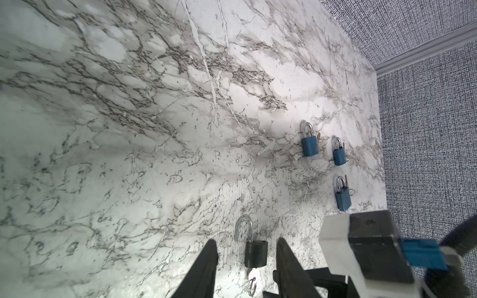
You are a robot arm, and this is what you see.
1. Would a line sliding down from the top of the photo reach the small dark padlock at (x=256, y=247) before the blue padlock at (x=308, y=141)? Format: JSON
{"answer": "no"}
2. Which of the blue padlock at (x=308, y=141) or the small dark padlock at (x=256, y=247) has the larger y coordinate if y increases upward in the image? Format: JSON
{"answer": "the blue padlock"}
